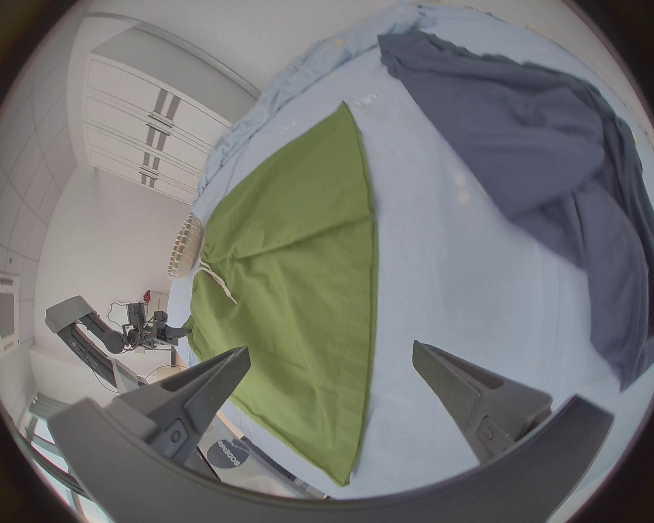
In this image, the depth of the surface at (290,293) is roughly 7.8 inches.
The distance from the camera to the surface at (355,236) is 6.8 inches.
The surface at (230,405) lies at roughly 9.4 inches from the camera.
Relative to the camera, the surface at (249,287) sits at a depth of 10.2 inches.
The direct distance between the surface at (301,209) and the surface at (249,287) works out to 5.6 inches.
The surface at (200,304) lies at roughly 11.7 inches from the camera.
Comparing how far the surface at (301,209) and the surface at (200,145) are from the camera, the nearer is the surface at (301,209).
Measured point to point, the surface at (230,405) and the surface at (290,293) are 10.4 inches apart.
